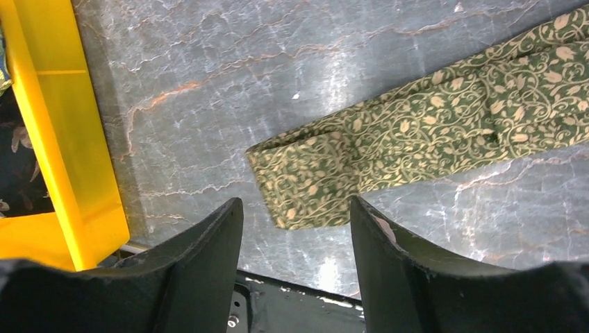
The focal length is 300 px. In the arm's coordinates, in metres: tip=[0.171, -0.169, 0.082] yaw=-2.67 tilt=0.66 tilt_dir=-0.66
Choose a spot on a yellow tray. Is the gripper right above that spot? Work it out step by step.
Yellow tray: at (83, 139)
Spot straight below the gripper: (307, 189)
Gap right in the picture ≈ -0.211 m
Gap up in the picture ≈ 0.012 m
Picture right, in the arm's axes = (cos(yaw), sin(yaw)) = (cos(-2.67), sin(-2.67)) = (-0.891, -0.454)
Picture up, in the arm's axes = (-sin(yaw), cos(yaw)) = (0.454, -0.891)
Move = gap right × picture right + gap up × picture up = -0.211 × (-0.891, -0.454) + 0.012 × (0.454, -0.891) = (0.193, 0.085) m
Target = tip + move = (0.171, -0.169) + (0.193, 0.085) = (0.364, -0.084) m
Length of the move = √(0.193² + 0.085²) = 0.211 m
Lined up (within 0.02 m)? 0.211 ≥ 0.02, so no
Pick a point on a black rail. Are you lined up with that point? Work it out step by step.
Black rail: at (292, 305)
Spot straight below the gripper: (307, 189)
Gap right in the picture ≈ -0.031 m
Gap up in the picture ≈ -0.137 m
Picture right, in the arm's axes = (cos(yaw), sin(yaw)) = (cos(-2.67), sin(-2.67)) = (-0.891, -0.454)
Picture up, in the arm's axes = (-sin(yaw), cos(yaw)) = (0.454, -0.891)
Move = gap right × picture right + gap up × picture up = -0.031 × (-0.891, -0.454) + (-0.137) × (0.454, -0.891) = (-0.035, 0.136) m
Target = tip + move = (0.171, -0.169) + (-0.035, 0.136) = (0.136, -0.033) m
Length of the move = √((-0.035)² + 0.136²) = 0.140 m
Lined up (within 0.02 m)? 0.140 ≥ 0.02, so no
